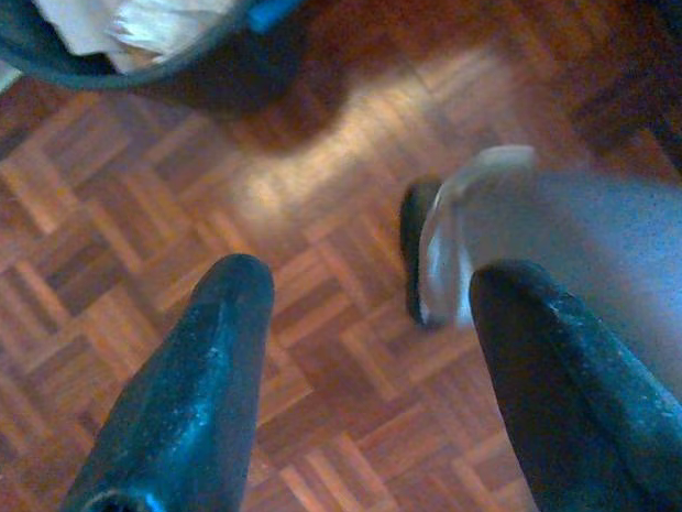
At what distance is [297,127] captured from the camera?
613 millimetres

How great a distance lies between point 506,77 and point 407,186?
19.5 cm

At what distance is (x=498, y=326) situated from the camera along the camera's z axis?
0.300ft

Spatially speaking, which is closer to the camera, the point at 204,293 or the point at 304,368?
the point at 204,293

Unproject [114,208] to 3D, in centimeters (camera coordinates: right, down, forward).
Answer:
(-33.5, -7.0, 64.6)

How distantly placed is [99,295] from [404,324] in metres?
0.460

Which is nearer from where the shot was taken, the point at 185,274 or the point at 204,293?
the point at 204,293

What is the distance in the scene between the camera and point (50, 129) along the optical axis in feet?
2.088

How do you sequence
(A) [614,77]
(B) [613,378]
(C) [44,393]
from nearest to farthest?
(B) [613,378] < (A) [614,77] < (C) [44,393]

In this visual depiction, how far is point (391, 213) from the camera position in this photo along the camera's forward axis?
0.622 meters

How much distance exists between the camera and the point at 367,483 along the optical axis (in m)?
0.668

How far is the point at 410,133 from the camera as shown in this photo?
605mm

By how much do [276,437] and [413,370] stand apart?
23.3 cm

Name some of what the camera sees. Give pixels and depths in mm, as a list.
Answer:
- brown parquet floor [130,210]: 645 mm

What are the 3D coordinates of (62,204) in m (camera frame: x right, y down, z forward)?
(-0.416, -0.077, 0.651)

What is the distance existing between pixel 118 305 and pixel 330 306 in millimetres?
323

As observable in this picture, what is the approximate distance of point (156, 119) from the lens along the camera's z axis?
2.050 ft

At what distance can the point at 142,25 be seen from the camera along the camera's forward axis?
337 mm
